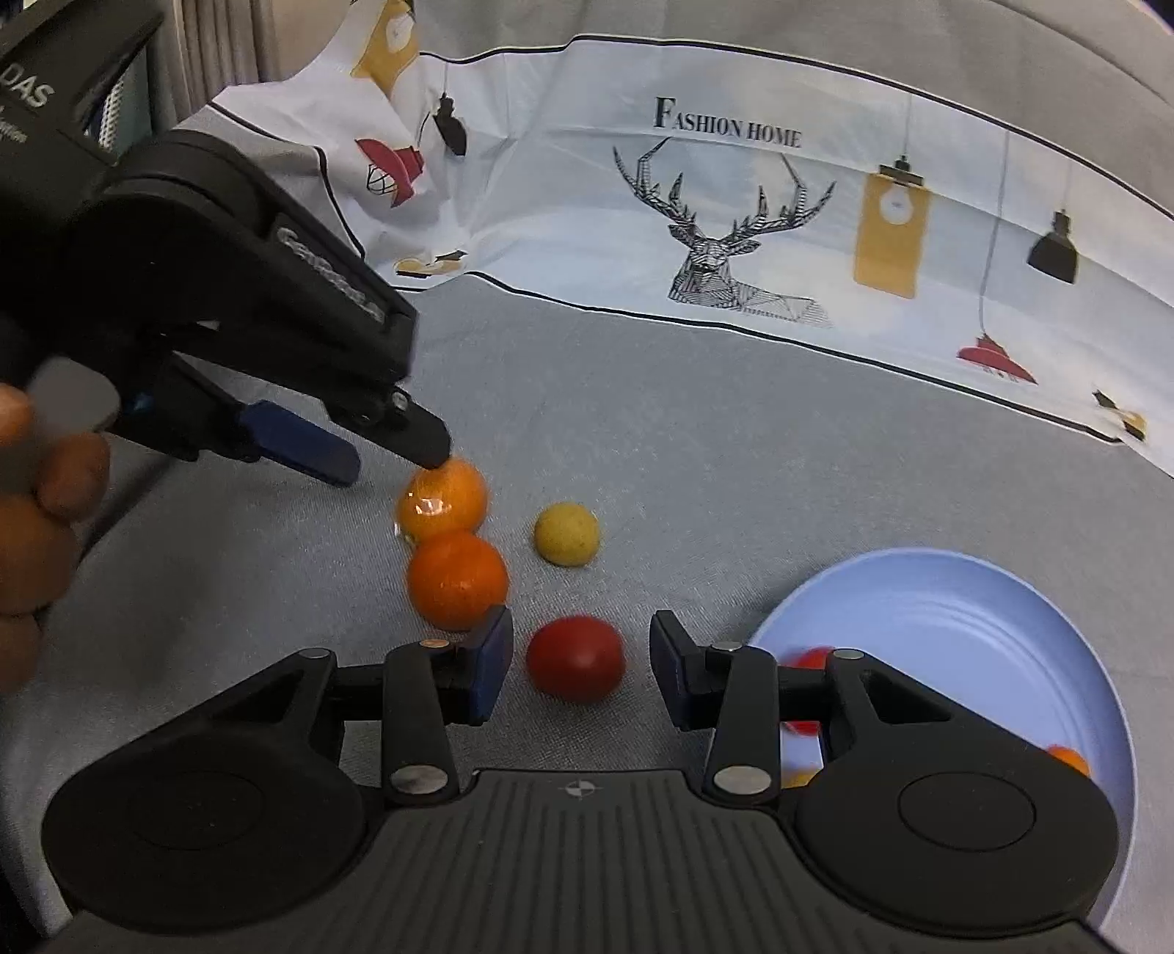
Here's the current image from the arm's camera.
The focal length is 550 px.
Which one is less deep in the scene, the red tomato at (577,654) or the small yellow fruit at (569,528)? The red tomato is closer.
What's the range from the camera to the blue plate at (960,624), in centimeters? 18.7 centimeters from the camera.
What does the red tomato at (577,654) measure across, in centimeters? I'd estimate 3.3 centimeters.
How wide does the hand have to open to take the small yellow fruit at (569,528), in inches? I'd say 1.0 inches.
